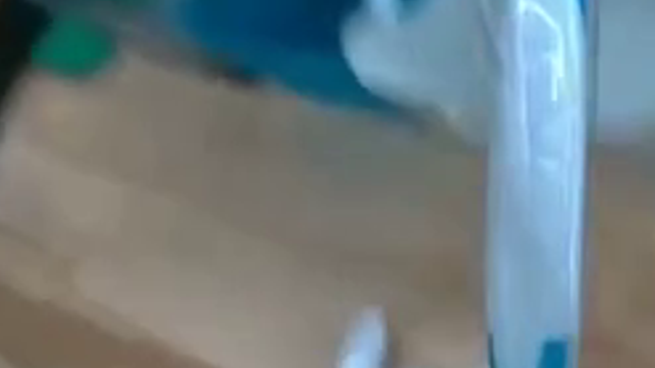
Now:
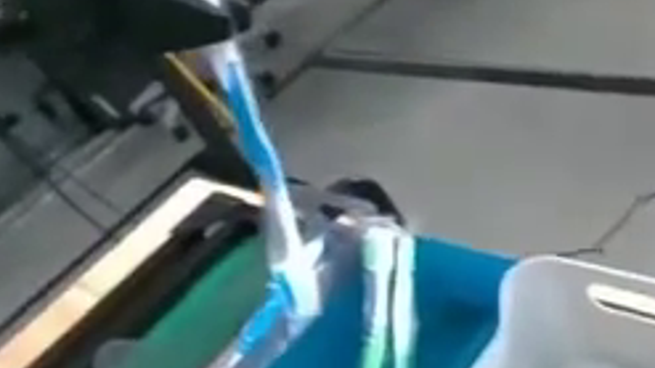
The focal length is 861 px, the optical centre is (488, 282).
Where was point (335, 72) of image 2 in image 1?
out of view
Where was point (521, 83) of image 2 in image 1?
out of view
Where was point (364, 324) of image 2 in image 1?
out of view
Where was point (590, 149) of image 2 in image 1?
out of view
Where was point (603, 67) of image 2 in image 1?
out of view
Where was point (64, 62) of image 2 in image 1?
moved
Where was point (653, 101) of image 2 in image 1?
out of view
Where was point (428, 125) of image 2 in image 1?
out of view
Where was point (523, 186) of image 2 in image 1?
out of view
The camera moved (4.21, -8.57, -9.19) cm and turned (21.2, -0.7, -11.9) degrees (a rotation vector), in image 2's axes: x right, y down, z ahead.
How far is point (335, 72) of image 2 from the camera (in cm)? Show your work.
Same point in image 1: out of view, so can't triangulate
Depth by eye ~ 342.3 cm
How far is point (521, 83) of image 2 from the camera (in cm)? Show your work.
Same point in image 1: out of view, so can't triangulate
Depth by eye ~ 274.6 cm
